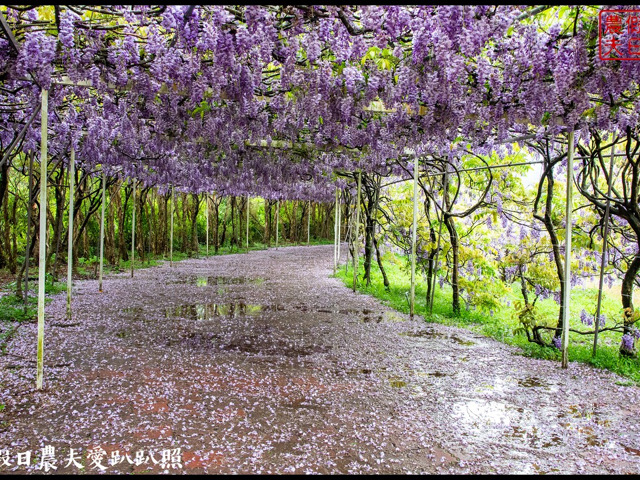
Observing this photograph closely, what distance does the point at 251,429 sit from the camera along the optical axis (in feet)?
9.06

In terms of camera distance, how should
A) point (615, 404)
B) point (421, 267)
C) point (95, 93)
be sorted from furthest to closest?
point (421, 267)
point (95, 93)
point (615, 404)

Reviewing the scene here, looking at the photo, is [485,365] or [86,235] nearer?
[485,365]

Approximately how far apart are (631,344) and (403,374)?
2275 mm

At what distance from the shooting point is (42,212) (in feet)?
11.0

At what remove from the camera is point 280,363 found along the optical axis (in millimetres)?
4120

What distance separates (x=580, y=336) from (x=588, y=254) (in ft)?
4.98

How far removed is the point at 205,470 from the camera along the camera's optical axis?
7.51 ft

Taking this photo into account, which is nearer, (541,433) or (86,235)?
(541,433)

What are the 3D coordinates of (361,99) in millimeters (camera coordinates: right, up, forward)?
(391, 1314, 4278)

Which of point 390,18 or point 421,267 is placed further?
point 421,267

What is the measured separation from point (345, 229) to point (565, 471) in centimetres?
2779

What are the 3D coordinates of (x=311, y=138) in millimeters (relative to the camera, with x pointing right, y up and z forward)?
(-131, 1493, 6710)

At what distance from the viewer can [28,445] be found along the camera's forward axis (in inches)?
98.6

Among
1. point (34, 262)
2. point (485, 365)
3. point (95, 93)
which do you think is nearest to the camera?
point (485, 365)

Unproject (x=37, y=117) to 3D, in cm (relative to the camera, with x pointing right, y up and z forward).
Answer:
(-324, 141, 523)

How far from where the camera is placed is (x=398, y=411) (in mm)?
3099

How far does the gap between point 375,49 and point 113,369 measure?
3.35 metres

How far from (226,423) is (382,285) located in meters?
6.61

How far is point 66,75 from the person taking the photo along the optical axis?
3656 mm

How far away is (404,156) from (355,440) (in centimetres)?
499

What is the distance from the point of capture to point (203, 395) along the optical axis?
331 centimetres

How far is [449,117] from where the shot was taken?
14.5ft
